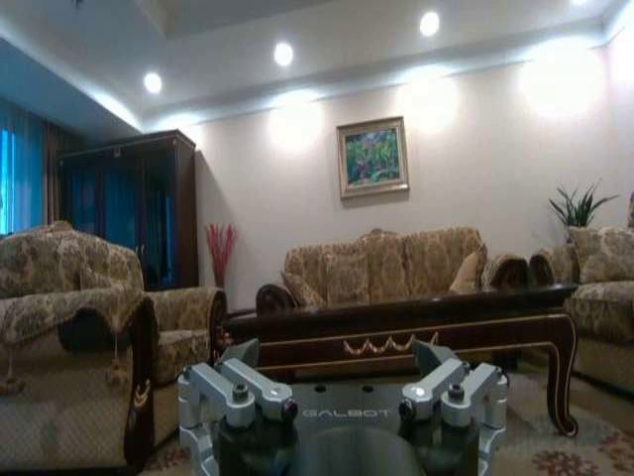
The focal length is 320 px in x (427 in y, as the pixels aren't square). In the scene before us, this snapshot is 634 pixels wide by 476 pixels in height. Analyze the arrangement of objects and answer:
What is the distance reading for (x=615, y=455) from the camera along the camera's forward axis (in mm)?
1234

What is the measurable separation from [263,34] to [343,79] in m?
1.042

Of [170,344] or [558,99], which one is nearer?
[170,344]

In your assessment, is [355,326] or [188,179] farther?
[188,179]

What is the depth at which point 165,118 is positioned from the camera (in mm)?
4109

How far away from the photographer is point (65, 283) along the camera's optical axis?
1.804 m

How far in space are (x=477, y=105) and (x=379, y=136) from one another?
1.104m

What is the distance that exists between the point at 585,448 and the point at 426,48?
10.619 ft

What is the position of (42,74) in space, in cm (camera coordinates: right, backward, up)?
(-262.1, -297.7, 117.3)

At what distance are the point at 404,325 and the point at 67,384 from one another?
1.639 meters

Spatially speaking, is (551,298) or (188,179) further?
(188,179)

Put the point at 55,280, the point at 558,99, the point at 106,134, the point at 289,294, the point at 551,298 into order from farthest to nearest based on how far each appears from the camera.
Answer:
the point at 106,134
the point at 558,99
the point at 289,294
the point at 55,280
the point at 551,298

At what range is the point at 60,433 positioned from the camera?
1.491m

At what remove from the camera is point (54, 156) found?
3.693 metres

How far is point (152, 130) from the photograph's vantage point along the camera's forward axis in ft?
13.496

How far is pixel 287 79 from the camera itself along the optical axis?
151.60 inches

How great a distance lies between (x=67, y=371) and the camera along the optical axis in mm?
1539

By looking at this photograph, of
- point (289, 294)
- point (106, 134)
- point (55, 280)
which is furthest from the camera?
point (106, 134)

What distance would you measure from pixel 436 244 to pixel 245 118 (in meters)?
2.504

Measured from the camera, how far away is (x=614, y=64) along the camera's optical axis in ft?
10.852

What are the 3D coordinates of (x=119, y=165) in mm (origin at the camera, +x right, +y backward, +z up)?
(-2325, -3651, 664)

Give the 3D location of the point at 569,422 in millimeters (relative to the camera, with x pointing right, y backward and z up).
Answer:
(1083, -1395, -594)

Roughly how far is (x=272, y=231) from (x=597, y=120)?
359.7cm
